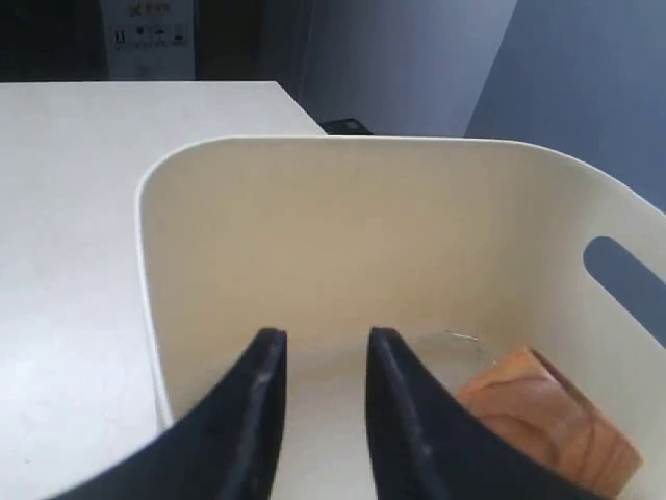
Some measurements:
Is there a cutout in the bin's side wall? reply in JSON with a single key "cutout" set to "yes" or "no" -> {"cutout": "yes"}
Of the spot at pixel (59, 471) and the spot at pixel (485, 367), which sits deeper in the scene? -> The spot at pixel (485, 367)
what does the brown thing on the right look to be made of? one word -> Wood
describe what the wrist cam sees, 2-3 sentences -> A cream-coloured bin with rounded corners sits on a white surface, with a brown wood-look object lying inside it at the right. Two dark, blurry gripper fingers reach in from the bottom of the frame. The background is dark grey and blue-grey, with a grey box carrying printed symbols at the top left.
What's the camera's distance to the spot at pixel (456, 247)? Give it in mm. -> 316 millimetres
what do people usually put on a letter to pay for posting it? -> A postage stamp
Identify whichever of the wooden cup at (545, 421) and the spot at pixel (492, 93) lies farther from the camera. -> The spot at pixel (492, 93)
